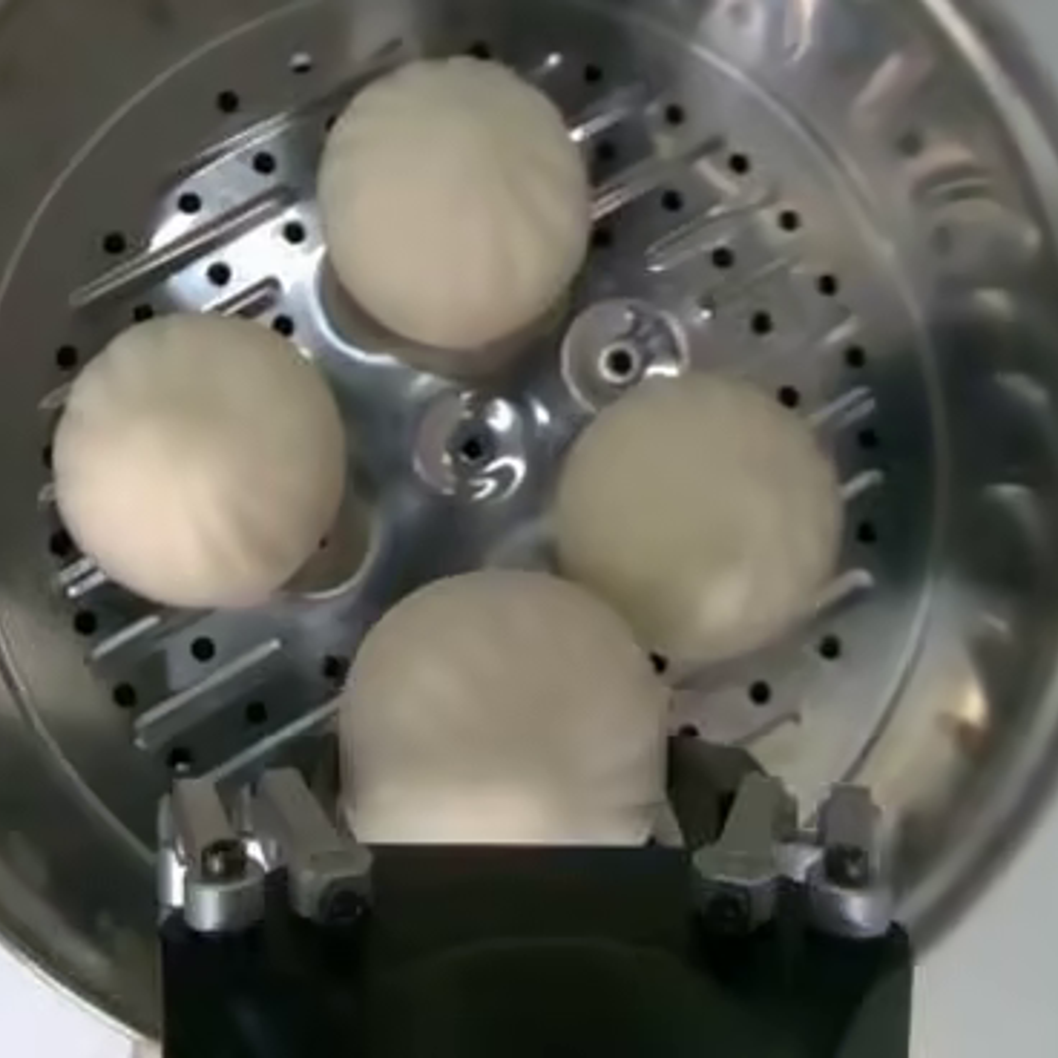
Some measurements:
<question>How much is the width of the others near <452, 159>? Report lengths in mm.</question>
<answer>In reality, the others near <452, 159> is 71 millimetres wide.</answer>
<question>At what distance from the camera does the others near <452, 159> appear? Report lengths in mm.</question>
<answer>The others near <452, 159> sits 234 millimetres from the camera.</answer>
